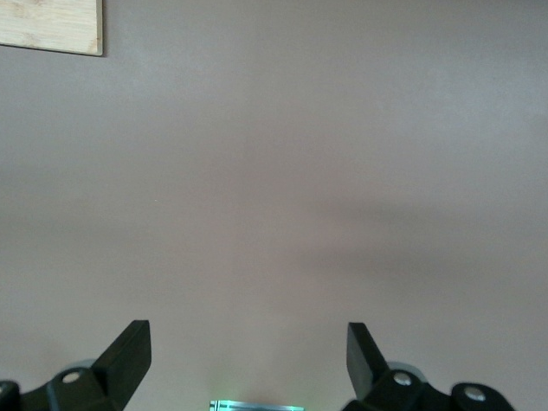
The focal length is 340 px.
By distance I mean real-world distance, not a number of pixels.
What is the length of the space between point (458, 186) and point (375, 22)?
30.1cm

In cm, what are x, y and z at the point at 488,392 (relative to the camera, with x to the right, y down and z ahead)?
(6.1, 5.3, 9.3)

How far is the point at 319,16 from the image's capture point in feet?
1.65

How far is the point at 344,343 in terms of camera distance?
0.65 metres

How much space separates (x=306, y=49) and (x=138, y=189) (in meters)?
0.35

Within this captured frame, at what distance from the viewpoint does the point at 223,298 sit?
2.038ft

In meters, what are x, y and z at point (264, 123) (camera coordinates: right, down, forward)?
(-0.015, -0.133, 0.542)

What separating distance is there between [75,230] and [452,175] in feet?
2.16

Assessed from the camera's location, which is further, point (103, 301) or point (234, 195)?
point (103, 301)

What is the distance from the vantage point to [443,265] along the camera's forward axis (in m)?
0.61

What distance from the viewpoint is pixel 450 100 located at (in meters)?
0.54

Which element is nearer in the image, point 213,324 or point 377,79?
point 377,79

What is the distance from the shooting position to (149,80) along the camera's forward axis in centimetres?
52.4

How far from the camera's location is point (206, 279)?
611 millimetres

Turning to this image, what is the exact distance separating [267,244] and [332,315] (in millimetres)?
188

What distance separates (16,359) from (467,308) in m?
0.88

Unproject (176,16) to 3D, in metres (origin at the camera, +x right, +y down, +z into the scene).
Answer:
(-0.147, -0.284, 0.501)

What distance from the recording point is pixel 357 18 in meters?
0.50

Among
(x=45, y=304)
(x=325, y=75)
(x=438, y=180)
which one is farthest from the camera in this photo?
(x=45, y=304)

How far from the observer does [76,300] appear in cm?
62.0

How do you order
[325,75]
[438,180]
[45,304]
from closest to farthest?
[325,75]
[438,180]
[45,304]

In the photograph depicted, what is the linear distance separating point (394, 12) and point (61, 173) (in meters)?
0.59
